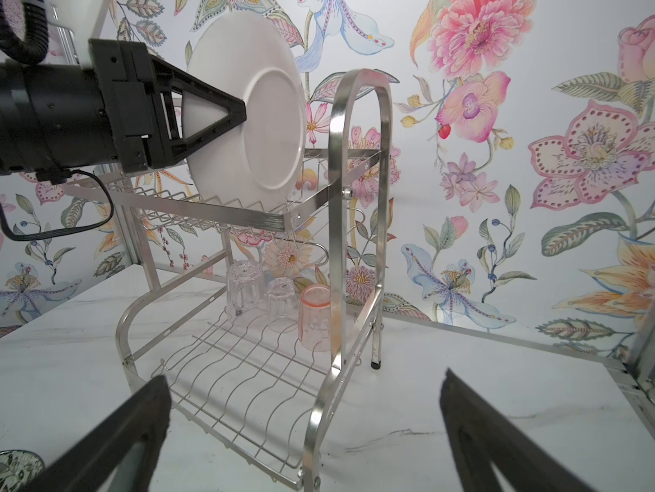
- Report the depth difference of point x=408, y=314 with respect to point x=237, y=18.
(A) 12.1 centimetres
(B) 41.4 centimetres
(C) 22.4 centimetres
- B
- From the viewpoint of this shot, is the upright plate at pixel x=251, y=119 under 20 centimetres away?
(A) No
(B) Yes
- A
- Tell me the distance between point x=529, y=435 and the upright plate at pixel x=251, y=119.
(A) 23.4 centimetres
(B) 227.9 centimetres
(C) 50.0 centimetres
(D) 106.7 centimetres
- C
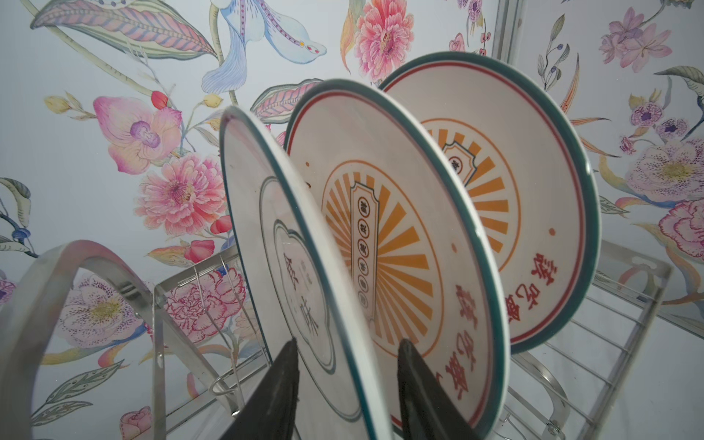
- Report the depth difference of point x=182, y=267 with respect to point x=381, y=392.
(A) 87.1 centimetres
(B) 141.9 centimetres
(C) 32.9 centimetres
(D) 53.5 centimetres
- C
- From the viewpoint of this shot, is the matching plate at pixel x=534, y=191 under 7.6 centimetres away?
(A) No
(B) Yes
- A
- Tell me the distance between point x=381, y=392 and the matching plate at pixel x=534, y=191.
(A) 37.1 centimetres
(B) 21.2 centimetres
(C) 12.1 centimetres
- C
